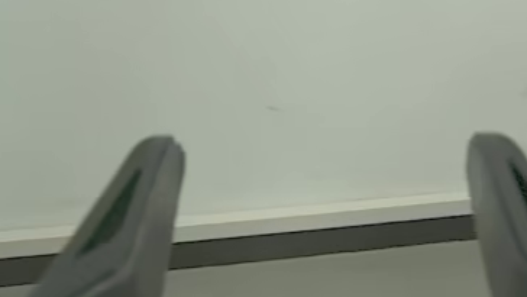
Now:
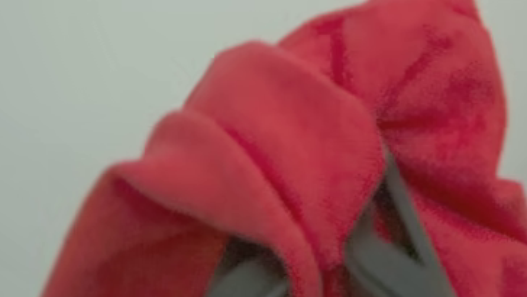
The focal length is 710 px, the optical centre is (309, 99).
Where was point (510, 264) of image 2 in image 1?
moved
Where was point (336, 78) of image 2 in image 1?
moved
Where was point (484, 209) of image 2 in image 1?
moved
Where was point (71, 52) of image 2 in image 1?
out of view
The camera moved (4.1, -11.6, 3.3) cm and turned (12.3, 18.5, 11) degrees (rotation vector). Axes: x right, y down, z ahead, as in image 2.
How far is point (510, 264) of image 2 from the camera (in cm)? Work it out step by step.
Match in image 1: it moved, so can't triangulate
Depth ≈ 10.9 cm
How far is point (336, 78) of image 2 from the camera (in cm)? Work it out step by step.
Match in image 1: it moved, so can't triangulate
Depth ≈ 9.9 cm
